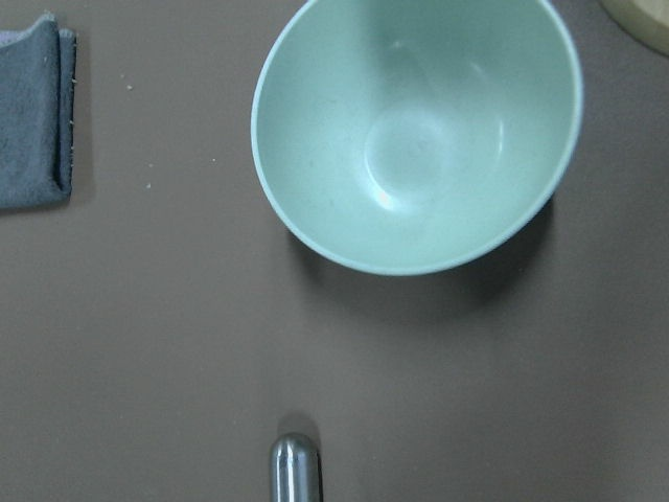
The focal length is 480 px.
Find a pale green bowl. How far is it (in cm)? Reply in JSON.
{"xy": [416, 122], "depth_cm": 24.7}
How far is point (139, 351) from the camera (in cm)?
29.0
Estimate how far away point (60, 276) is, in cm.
31.3
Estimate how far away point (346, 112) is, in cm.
24.9
